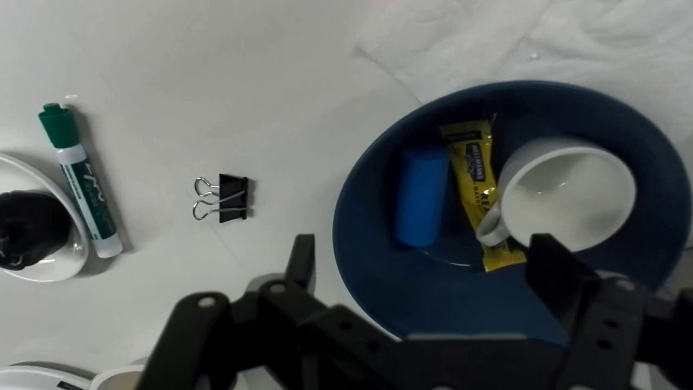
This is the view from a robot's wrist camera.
Q: The white dish seen at [70, 260] is how far from the camera (cm)?
A: 31.7 centimetres.
Q: The white mug seen at [573, 197] is how far from the camera (cm)?
A: 21.1 centimetres.
Q: The yellow packet seen at [470, 173] is how far from the camera (cm)?
A: 24.8 centimetres.
Q: The spot at pixel [442, 56] is how far from the camera (cm)?
A: 22.5 centimetres.
Q: The binder clip seen at [234, 197] is how far from the camera (cm)?
A: 28.3 centimetres.
